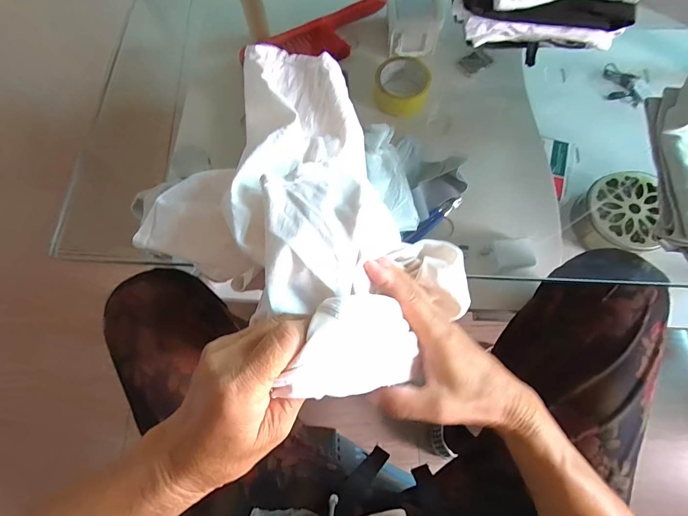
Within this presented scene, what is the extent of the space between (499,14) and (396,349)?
391 millimetres

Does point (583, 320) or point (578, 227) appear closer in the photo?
point (583, 320)

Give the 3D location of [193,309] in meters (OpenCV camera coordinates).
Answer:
(-0.150, 0.051, 0.353)

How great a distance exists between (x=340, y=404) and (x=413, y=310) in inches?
20.17

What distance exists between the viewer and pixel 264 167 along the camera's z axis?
0.35m

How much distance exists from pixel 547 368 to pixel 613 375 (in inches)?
2.41

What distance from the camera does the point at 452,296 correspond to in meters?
0.34

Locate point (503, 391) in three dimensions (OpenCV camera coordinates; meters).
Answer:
(0.123, 0.103, 0.275)

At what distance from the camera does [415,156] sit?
0.58 m

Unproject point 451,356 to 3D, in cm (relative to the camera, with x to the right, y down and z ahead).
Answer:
(8.3, 7.6, 27.6)

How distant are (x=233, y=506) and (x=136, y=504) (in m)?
0.18

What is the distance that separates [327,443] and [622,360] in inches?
21.12

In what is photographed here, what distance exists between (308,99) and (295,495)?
452mm

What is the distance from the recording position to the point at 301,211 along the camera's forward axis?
0.29 meters

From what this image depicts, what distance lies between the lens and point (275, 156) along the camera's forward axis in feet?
1.19

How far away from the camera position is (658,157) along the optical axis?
397 millimetres

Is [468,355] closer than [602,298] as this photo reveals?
Yes

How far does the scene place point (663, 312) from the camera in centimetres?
38.0

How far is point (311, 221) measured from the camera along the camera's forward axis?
0.29 metres

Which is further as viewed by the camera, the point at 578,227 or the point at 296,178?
the point at 578,227

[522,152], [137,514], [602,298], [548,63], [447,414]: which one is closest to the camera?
[137,514]

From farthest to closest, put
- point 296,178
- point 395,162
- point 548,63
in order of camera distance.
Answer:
point 548,63 > point 395,162 > point 296,178

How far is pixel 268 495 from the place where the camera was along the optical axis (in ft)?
1.22
